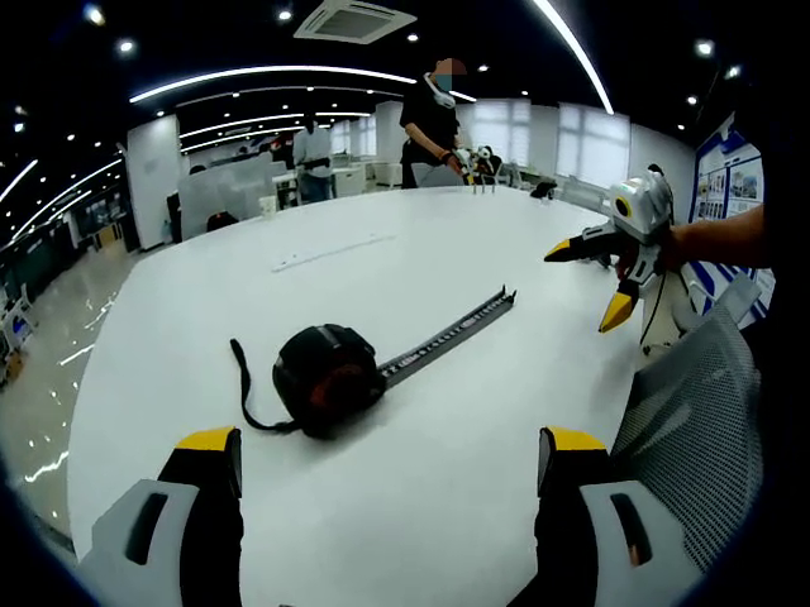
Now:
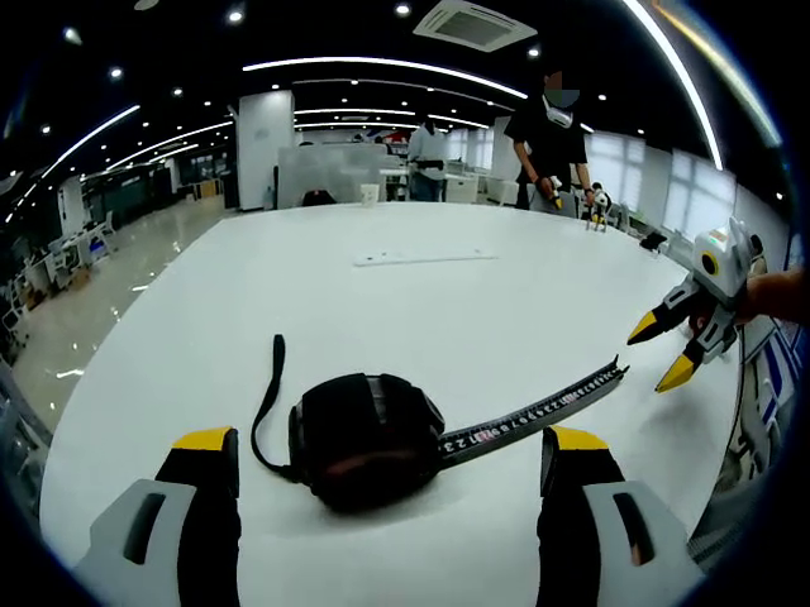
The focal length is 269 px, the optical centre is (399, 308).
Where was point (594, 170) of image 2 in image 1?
[480, 135]
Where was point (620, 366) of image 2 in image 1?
[509, 292]
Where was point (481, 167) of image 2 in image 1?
[366, 155]
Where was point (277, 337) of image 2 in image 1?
[232, 341]
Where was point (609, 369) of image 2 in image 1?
[499, 297]
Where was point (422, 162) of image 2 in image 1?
[308, 163]
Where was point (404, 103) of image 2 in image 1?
[285, 106]
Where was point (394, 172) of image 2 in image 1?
[283, 178]
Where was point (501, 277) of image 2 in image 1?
[397, 251]
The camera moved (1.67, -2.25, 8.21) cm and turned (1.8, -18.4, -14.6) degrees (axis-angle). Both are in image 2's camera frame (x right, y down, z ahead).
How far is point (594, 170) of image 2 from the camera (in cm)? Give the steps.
Match in image 1: (480, 135)
Lens distortion: too large to triangulate
Estimated depth ≈ 434.4 cm
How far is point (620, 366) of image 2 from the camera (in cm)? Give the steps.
Match in image 1: (509, 292)
Lens distortion: too large to triangulate
Estimated depth ≈ 26.2 cm
